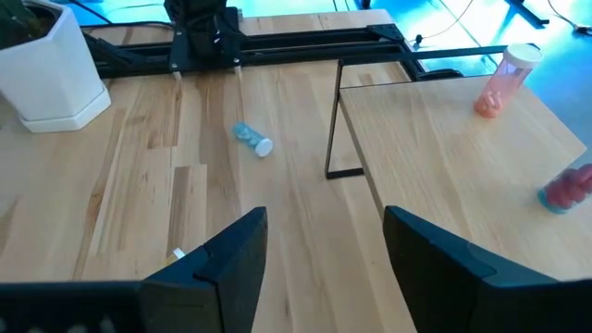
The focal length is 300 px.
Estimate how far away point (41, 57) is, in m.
0.36
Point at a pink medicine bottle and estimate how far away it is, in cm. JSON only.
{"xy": [523, 55], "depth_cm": 23.4}
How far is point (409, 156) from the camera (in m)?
0.25
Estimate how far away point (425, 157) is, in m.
0.25
